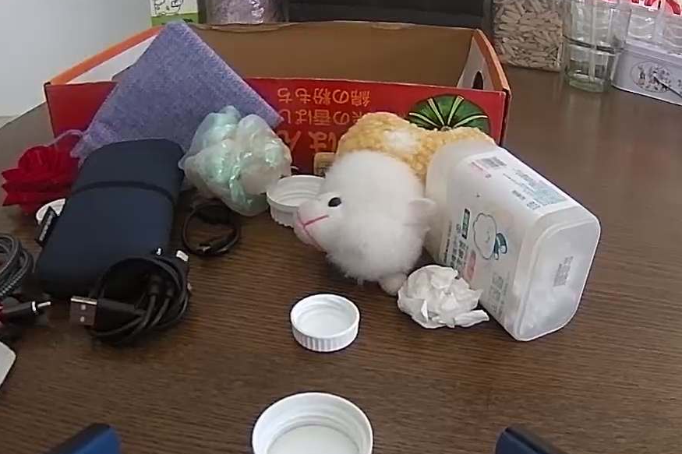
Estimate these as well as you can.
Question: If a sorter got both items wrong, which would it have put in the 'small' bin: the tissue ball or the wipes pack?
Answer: the wipes pack

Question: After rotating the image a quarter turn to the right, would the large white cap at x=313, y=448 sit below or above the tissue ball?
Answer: above

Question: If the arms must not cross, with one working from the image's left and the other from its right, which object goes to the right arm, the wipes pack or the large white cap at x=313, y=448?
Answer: the wipes pack

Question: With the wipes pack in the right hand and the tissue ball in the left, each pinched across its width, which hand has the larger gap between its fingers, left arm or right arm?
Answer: right arm

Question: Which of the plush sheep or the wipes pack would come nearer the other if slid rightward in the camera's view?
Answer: the plush sheep

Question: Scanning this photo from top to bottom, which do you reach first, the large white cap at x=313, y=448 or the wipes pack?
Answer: the wipes pack

